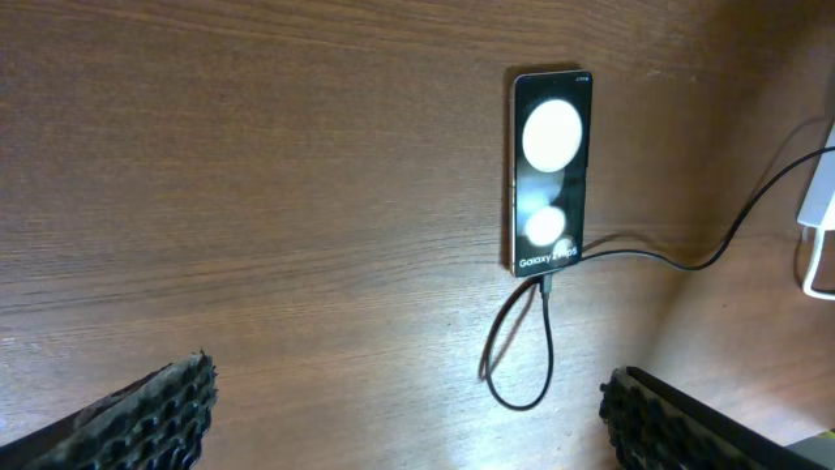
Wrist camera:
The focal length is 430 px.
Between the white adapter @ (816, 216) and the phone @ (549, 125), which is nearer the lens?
The phone.
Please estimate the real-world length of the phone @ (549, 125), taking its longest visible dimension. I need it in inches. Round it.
~6 inches.
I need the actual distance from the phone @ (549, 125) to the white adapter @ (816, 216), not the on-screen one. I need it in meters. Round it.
~0.40 meters.
